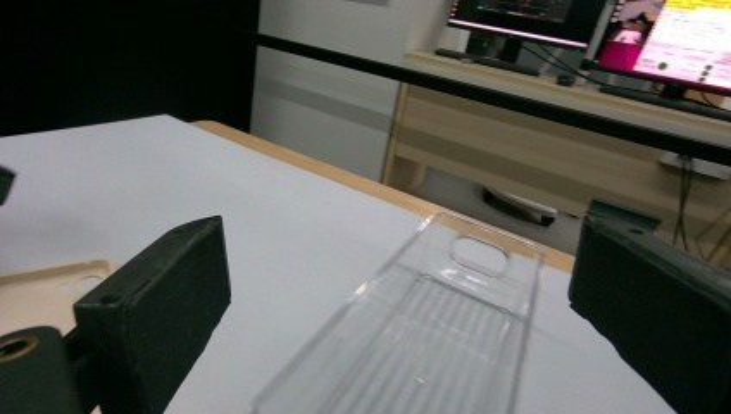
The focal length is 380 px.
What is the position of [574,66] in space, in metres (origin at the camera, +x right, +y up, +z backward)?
(0.919, 0.612, -1.627)

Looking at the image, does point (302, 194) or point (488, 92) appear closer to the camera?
point (302, 194)

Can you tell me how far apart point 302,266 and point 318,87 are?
1466mm

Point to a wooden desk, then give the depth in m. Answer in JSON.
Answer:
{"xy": [533, 147], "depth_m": 1.368}

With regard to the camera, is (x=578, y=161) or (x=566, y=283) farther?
(x=578, y=161)

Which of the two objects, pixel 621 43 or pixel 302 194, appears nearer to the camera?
pixel 302 194

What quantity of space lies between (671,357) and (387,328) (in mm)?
247

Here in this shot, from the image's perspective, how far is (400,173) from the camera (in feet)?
5.949

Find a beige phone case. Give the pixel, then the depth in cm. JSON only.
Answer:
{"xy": [47, 288], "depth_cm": 28.0}

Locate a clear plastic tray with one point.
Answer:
(431, 337)

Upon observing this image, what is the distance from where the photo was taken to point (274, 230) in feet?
1.334

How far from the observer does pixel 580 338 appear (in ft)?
1.096

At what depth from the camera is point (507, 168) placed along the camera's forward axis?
144.1 cm

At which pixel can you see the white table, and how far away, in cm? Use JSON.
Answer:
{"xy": [259, 214], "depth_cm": 43.0}

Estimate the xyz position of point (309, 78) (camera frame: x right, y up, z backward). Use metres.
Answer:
(-0.250, 0.580, -1.698)

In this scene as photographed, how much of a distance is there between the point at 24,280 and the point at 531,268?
0.399 metres

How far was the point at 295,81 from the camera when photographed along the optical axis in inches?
68.37

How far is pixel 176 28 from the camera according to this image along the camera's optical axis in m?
1.436

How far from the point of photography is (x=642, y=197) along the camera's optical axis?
4.085ft

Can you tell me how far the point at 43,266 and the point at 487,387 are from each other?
348 millimetres

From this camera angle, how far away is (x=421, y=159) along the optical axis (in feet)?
5.278
